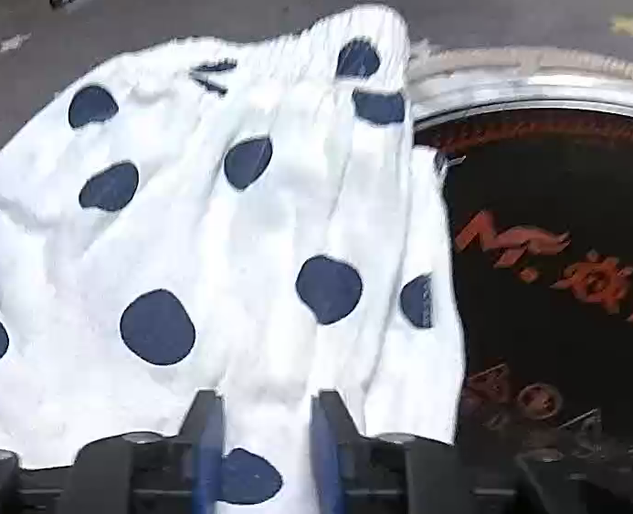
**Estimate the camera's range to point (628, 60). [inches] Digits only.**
12.8

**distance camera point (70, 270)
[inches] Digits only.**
7.2

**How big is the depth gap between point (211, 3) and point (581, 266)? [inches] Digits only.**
8.0

